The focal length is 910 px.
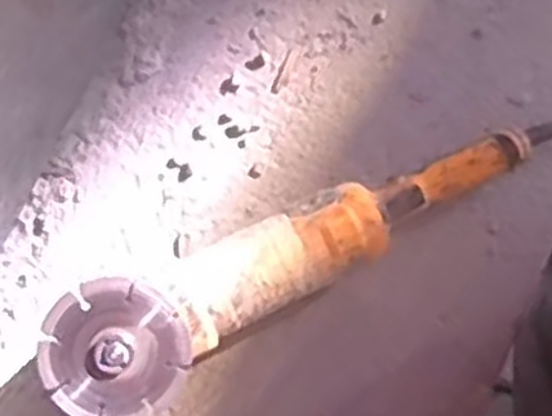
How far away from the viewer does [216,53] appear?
76.3 cm

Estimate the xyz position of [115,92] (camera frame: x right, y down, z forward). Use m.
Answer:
(-0.133, -0.095, 0.758)

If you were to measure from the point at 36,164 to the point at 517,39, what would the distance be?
16.12 inches

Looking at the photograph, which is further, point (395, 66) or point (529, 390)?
point (395, 66)

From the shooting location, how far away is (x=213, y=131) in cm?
75.2

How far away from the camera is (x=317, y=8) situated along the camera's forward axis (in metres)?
0.771

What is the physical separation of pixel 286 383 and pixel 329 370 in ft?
0.116

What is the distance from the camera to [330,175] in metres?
0.742

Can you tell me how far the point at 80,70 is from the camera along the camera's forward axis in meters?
0.731

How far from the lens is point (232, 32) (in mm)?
767

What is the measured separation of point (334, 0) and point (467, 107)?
0.143 m

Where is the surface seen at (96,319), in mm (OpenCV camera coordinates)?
(-124, 77, 627)

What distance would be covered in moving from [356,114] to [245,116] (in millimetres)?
91

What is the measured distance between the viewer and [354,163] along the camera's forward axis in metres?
0.744

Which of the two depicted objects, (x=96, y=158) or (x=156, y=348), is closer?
(x=156, y=348)

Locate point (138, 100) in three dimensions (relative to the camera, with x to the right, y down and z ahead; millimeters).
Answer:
(-113, -89, 756)

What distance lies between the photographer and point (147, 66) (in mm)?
760

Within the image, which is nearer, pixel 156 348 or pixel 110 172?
pixel 156 348

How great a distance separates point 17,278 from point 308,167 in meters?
0.251

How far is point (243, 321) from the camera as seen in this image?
666 millimetres

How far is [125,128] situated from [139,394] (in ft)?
0.760
